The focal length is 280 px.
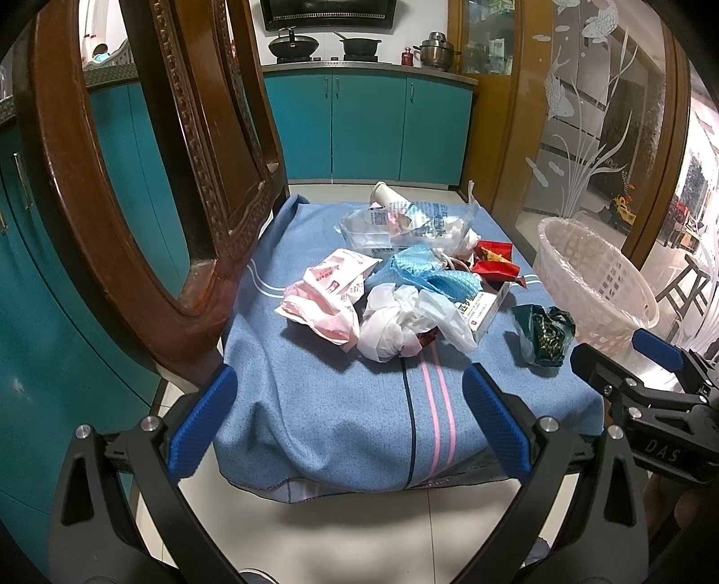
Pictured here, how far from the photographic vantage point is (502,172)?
3.791 ft

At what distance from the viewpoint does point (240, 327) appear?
22.6 cm

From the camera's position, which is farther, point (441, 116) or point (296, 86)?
point (441, 116)

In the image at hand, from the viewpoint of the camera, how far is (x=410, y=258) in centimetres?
28.4

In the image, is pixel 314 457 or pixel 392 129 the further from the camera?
pixel 392 129

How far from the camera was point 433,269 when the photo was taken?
10.26 inches

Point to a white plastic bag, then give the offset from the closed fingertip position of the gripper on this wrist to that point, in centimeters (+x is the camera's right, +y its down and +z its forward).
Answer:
(396, 324), offset (3.9, -0.7, 9.4)

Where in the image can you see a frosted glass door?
(584, 135)

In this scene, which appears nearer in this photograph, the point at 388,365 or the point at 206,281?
the point at 206,281

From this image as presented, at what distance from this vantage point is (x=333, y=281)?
0.281 m

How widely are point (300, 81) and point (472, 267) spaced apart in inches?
59.22

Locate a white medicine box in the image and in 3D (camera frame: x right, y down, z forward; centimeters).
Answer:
(483,310), at (14.5, 2.2, 27.1)

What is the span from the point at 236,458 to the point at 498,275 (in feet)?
1.052

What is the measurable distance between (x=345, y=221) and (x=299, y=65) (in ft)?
4.734

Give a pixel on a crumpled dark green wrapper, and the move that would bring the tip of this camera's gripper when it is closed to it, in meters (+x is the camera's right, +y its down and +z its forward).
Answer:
(546, 335), offset (0.196, 0.010, 0.089)

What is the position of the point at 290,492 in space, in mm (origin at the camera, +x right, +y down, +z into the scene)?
(-62, 218, 234)

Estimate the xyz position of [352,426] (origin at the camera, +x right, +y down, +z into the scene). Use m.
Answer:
(0.004, 0.112, 0.206)

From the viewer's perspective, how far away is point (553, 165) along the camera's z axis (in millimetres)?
766

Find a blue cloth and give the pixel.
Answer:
(342,404)

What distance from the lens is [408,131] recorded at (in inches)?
55.80

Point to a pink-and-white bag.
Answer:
[328, 292]

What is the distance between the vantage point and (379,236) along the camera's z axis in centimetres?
29.1

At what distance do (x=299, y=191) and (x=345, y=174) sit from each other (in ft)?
1.000
